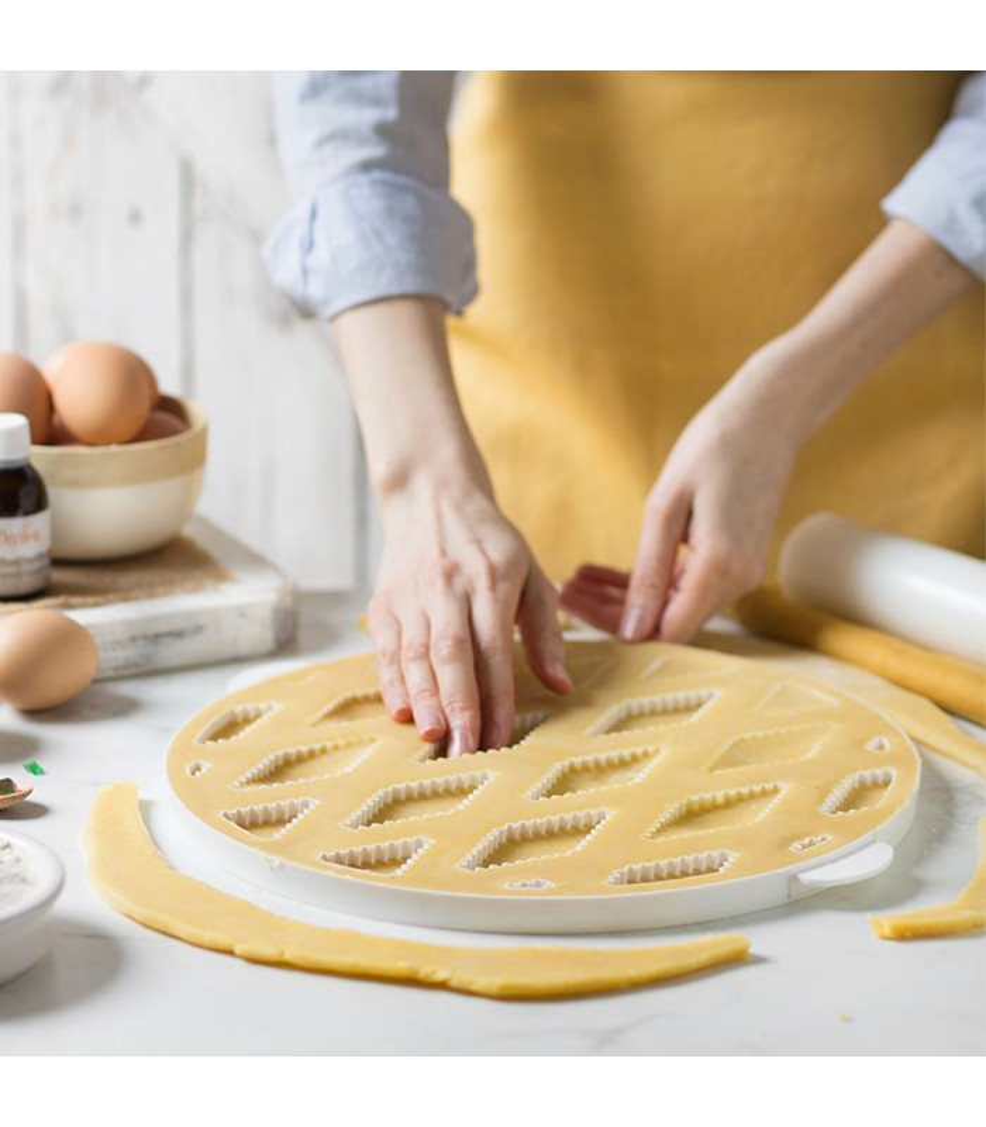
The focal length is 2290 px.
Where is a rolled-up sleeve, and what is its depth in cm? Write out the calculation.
Position in the image: (368, 192)
Endpoints: (354, 71), (379, 299)
Size in pixels = √((379 − 354)² + (299 − 71)²) = 229 px
Real size ≈ 12.2 cm
Depth = focal length × real size ÷ size in pixels = 2290 × 12.2 ÷ 229 = 122.0 cm
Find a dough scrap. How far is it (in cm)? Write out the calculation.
Position in the image: (342, 947)
Endpoints: (89, 874), (743, 958)
Size in pixels = √((743 − 89)² + (958 − 874)²) = 659 px
Real size ≈ 25.5 cm
Depth = focal length × real size ÷ size in pixels = 2290 × 25.5 ÷ 659 = 88.6 cm
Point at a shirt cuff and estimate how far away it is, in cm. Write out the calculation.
Position in the image: (373, 245)
Endpoints: (264, 254), (472, 240)
Size in pixels = √((472 − 264)² + (254 − 240)²) = 208 px
Real size ≈ 11.0 cm
Depth = focal length × real size ÷ size in pixels = 2290 × 11.0 ÷ 208 = 121.1 cm
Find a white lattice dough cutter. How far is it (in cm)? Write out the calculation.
Position in the image: (527, 886)
Endpoints: (206, 852), (910, 824)
Size in pixels = √((910 − 206)² + (852 − 824)²) = 705 px
Real size ≈ 28.1 cm
Depth = focal length × real size ÷ size in pixels = 2290 × 28.1 ÷ 705 = 91.3 cm
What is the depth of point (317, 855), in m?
0.925
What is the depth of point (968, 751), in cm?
105.8
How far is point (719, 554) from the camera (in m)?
1.163
